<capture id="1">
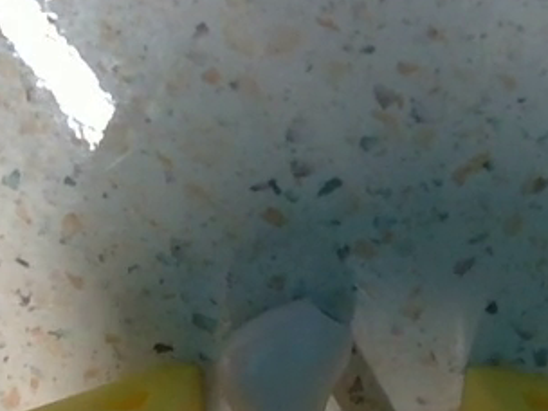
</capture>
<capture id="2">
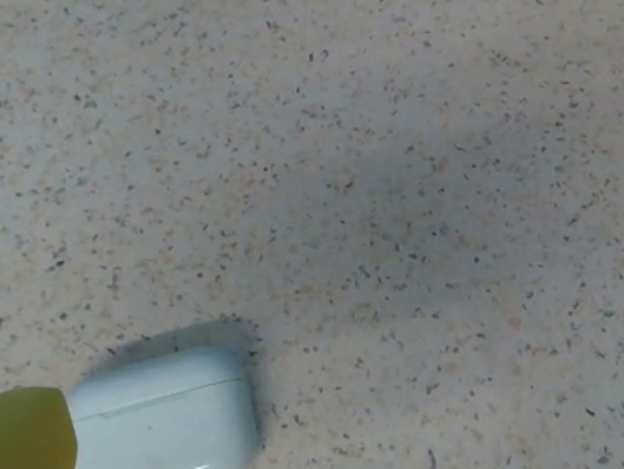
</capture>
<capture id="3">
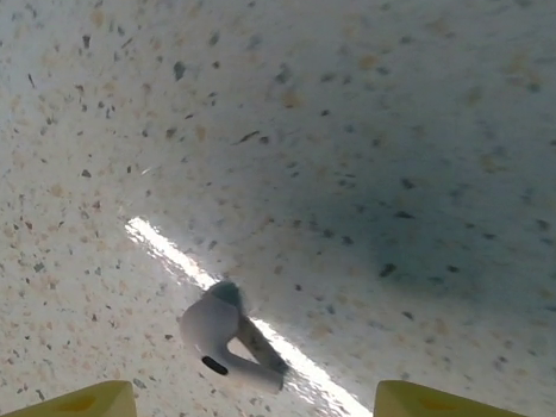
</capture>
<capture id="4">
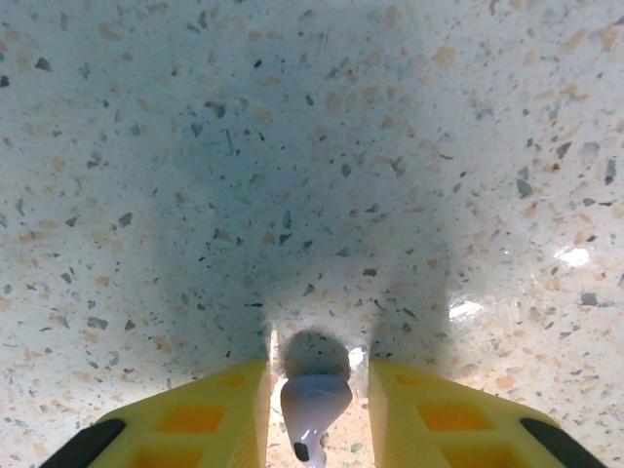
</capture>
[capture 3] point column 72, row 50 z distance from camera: 124 millimetres
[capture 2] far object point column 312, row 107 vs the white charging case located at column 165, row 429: Point column 312, row 107
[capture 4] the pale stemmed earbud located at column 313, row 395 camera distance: 83 millimetres
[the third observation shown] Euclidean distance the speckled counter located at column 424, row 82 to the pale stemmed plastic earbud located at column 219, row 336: 78 millimetres
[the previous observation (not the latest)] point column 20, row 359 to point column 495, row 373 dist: 142 millimetres
